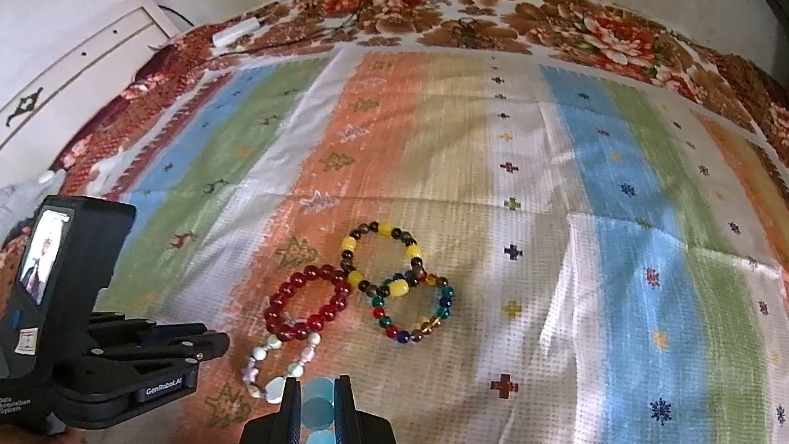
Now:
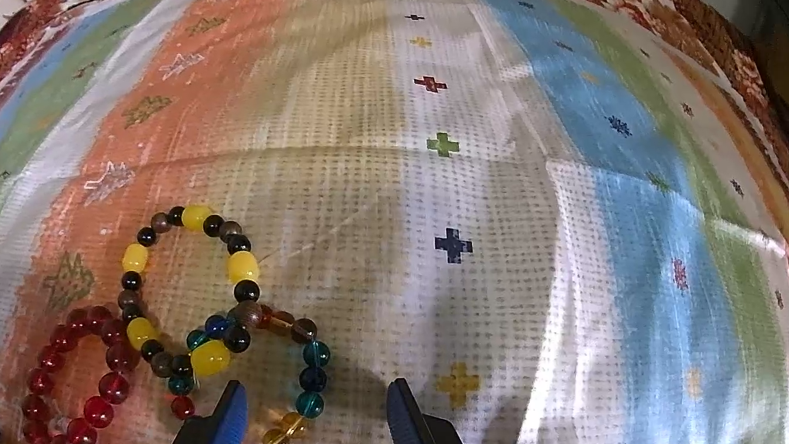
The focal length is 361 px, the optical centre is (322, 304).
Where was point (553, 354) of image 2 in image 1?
[560, 303]
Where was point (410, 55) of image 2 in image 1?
[499, 147]
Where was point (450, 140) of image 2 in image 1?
[516, 202]
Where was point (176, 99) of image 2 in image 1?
[358, 159]
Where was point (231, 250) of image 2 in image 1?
[407, 244]
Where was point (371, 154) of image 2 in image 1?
[475, 206]
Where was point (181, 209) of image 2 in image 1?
[377, 224]
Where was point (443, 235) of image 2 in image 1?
[508, 247]
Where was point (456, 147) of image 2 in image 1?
[519, 205]
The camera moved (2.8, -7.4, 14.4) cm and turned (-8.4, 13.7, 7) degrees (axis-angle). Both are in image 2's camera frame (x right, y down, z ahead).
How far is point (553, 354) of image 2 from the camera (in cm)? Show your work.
Same point in image 1: (560, 303)
Lens distortion: too large to triangulate
Estimated depth ≈ 11.7 cm
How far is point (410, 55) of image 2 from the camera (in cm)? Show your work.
Same point in image 1: (499, 147)
Lens distortion: too large to triangulate
Estimated depth ≈ 19.5 cm
